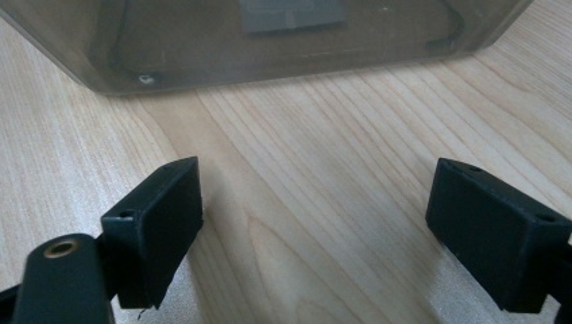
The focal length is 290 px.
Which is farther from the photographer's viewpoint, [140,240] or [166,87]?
[166,87]

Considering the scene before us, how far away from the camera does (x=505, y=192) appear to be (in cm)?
6.7

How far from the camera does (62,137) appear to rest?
118 mm

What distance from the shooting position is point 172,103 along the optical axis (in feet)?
0.41

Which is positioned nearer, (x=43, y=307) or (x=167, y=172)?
(x=43, y=307)

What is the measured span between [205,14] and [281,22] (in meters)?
0.03

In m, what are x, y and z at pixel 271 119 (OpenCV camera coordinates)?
(-0.006, -0.017, 0.121)

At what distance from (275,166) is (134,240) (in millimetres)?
59

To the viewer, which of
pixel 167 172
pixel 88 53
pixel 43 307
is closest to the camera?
pixel 43 307

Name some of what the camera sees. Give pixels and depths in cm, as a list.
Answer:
- bin wall (283, 46): 11.3 cm

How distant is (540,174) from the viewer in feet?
0.35

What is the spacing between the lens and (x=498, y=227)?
65 mm

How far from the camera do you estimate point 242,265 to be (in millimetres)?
94

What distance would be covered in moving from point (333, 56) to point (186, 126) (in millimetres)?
67

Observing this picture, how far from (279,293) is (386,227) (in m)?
0.04

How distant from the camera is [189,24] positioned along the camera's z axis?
9.8 centimetres

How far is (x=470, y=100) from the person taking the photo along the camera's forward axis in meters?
0.12

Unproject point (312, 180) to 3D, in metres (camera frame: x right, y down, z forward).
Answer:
(0.010, 0.007, 0.108)
